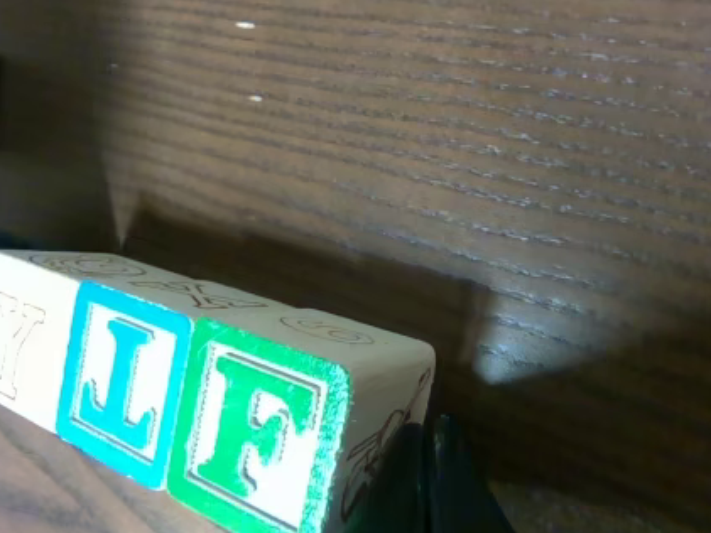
<question>Report the depth value at point (372,95). Say it as you would aloud.</question>
<answer>eleven centimetres</answer>
<question>I'd like the distance from the camera to point (701,107). Say it as you would aloud.</question>
<answer>eight centimetres</answer>
<question>Estimate the distance that separates point (325,397) and point (537,142). Say it as you would aloud.</question>
<answer>five centimetres</answer>
